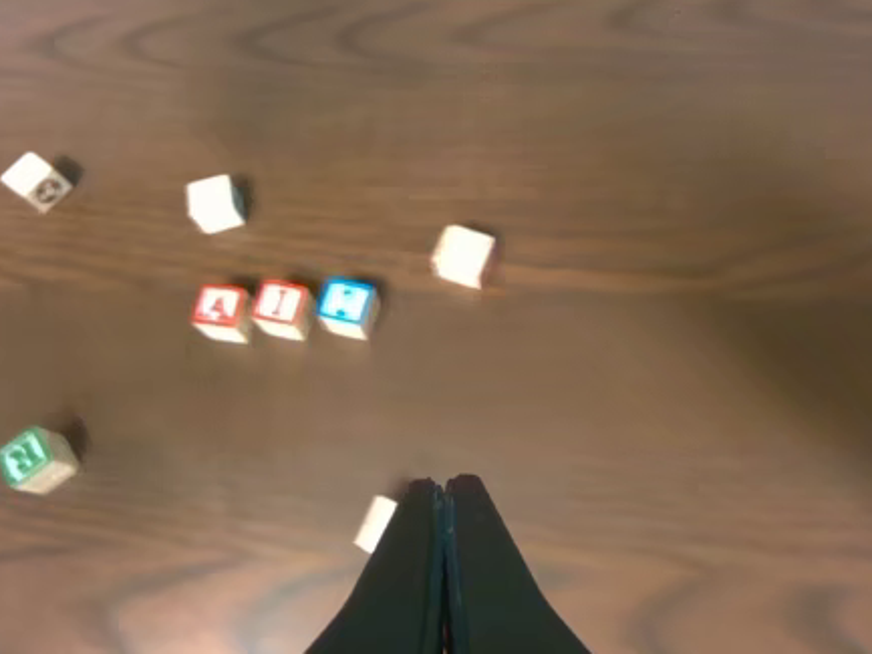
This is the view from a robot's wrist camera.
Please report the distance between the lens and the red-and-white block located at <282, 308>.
17.3 inches
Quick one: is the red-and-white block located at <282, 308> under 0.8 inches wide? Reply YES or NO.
NO
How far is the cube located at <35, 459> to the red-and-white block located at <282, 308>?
7.2 inches
